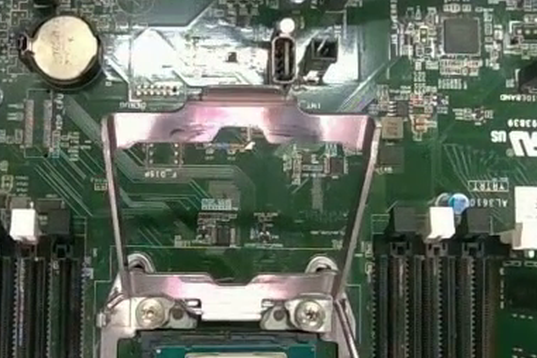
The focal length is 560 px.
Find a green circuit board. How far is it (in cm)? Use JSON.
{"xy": [499, 88], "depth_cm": 17.3}
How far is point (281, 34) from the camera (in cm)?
16.2
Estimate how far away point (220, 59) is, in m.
0.173
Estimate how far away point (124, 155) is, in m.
0.171
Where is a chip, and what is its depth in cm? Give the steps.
Position in the image: (458, 31)
Opposite edges: (461, 17), (461, 54)
Span in pixels = 54 - 17 = 37 px
Physical span ≈ 1.2 cm
Depth = focal length × physical span / span in pixels = 560 × 1.2 / 37 = 18.2 cm
